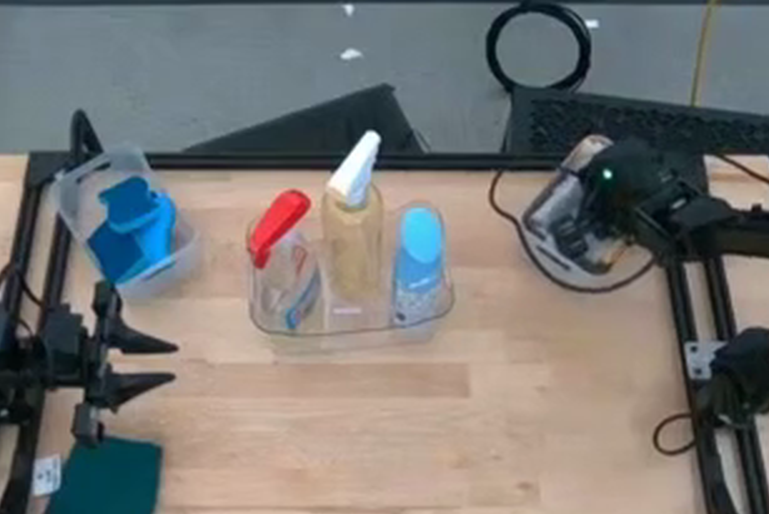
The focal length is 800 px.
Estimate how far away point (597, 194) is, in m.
1.018
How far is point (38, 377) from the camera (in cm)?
85.3
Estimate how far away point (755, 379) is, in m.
0.897
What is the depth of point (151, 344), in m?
0.883
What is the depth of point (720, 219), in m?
0.836
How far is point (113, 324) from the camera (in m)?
0.871
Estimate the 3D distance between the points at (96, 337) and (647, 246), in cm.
64.4
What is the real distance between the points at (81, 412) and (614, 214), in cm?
66.9
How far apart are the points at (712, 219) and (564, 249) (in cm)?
23.6
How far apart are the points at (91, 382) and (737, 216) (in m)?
0.697
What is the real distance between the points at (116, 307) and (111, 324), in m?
0.072
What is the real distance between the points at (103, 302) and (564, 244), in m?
0.585
